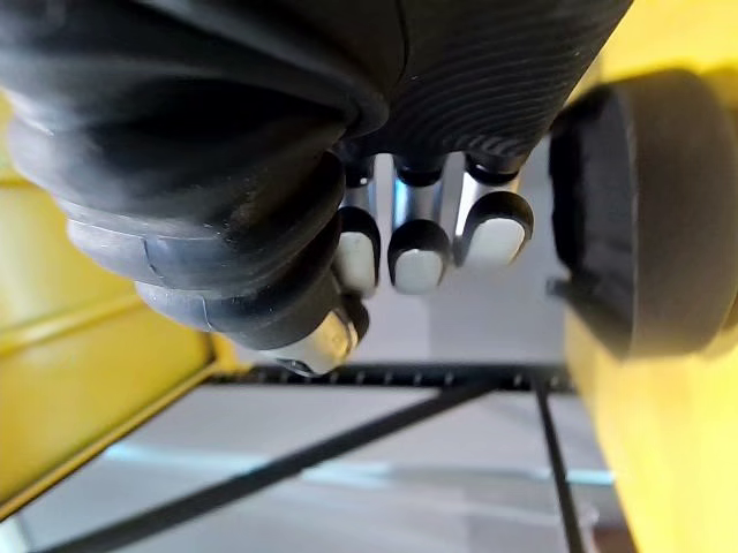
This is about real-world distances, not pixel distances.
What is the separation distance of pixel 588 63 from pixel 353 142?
0.05 meters

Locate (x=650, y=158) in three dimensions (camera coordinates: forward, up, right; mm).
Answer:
(109, 41, 91)

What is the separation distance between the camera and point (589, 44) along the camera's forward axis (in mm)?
58

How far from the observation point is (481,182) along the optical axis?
0.341 feet

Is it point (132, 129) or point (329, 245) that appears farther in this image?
point (329, 245)

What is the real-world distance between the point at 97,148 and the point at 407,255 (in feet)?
0.26

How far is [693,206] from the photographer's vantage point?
104 millimetres

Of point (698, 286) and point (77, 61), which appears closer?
point (77, 61)

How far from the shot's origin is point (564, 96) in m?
0.07

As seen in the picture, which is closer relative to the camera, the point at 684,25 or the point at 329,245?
the point at 329,245

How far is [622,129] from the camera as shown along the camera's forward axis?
115mm

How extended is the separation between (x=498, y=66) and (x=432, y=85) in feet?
0.04

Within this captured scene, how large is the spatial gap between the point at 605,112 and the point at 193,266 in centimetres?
14.5

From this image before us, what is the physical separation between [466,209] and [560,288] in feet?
0.26

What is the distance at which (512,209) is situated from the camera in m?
0.10

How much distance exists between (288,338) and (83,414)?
1.933ft

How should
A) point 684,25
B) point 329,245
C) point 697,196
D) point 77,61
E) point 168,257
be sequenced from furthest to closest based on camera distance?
point 684,25
point 697,196
point 329,245
point 168,257
point 77,61

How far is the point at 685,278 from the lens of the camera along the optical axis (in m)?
0.10

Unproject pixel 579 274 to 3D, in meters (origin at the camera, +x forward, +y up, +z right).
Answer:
(0.137, 0.006, 0.086)

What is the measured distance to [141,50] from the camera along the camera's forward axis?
35mm

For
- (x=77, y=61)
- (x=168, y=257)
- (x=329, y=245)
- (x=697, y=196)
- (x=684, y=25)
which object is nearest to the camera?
(x=77, y=61)

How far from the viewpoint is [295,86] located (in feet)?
0.16

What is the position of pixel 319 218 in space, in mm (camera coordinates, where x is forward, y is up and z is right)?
(63, 13, -7)
